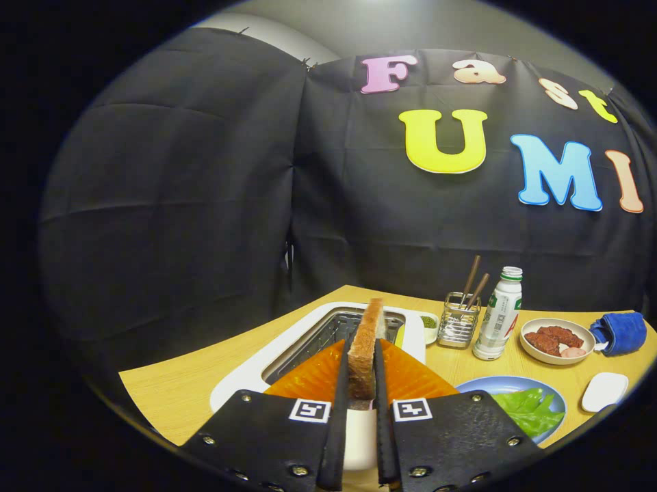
Measure the straight-line distance from point column 237, row 145 to the white bottle at column 498, row 318. Measure in inches.
=> 39.4 inches
Checking: how far is the white toaster at column 246, row 379 from my camera right now? Measure in inches.
=> 4.9 inches
Tell me the distance between the camera and point column 506, row 303. Measure in inches.
=> 10.9 inches
What's the z-distance of the white bottle at column 498, row 318 from the camera? Measure in inches.
=> 11.2 inches
Of point column 357, row 215 and the blue plate at column 500, row 386, which is a longer way from the camera?
=> Point column 357, row 215
Please report the distance between the lens and point column 237, row 145. Measure in inches.
=> 29.5 inches
Judging from the image, how far is the blue plate at column 500, row 386 from the white toaster at column 246, row 379? Measure in inches.
=> 14.1 inches
